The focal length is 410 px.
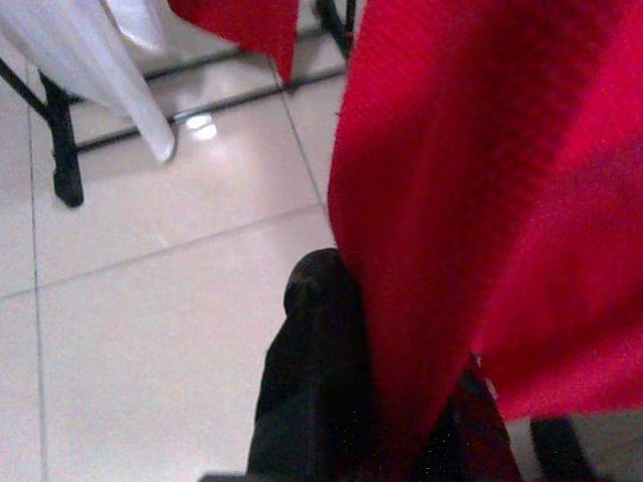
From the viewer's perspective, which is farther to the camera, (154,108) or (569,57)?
(154,108)

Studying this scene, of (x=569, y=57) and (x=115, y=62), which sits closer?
(x=569, y=57)

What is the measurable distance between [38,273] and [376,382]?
921 millimetres

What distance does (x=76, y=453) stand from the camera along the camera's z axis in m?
0.672

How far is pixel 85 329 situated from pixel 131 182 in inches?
12.42

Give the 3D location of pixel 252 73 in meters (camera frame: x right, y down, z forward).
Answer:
(-0.168, -0.387, 0.943)

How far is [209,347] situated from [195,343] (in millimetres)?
27

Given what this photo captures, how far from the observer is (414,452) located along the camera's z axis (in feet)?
0.211

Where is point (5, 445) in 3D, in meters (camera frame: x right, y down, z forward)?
(-0.542, 0.347, 0.690)

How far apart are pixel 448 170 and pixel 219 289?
728mm

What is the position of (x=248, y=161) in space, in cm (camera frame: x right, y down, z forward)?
(-16.3, -16.9, 86.9)

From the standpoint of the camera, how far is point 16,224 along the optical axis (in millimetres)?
842

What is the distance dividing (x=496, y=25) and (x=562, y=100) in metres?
0.019

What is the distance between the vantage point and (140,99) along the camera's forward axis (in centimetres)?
72.9

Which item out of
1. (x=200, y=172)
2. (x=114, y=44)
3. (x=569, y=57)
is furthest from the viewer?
(x=200, y=172)

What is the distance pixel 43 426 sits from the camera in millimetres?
694

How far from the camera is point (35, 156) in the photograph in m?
0.894

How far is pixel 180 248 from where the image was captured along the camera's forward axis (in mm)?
801

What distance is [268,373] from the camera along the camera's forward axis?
67mm

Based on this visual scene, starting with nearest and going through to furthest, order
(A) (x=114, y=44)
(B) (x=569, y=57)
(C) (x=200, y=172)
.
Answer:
(B) (x=569, y=57) → (A) (x=114, y=44) → (C) (x=200, y=172)

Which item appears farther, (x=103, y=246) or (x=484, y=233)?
(x=103, y=246)

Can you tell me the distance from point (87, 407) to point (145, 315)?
175 millimetres

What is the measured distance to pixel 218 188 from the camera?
85.1 cm
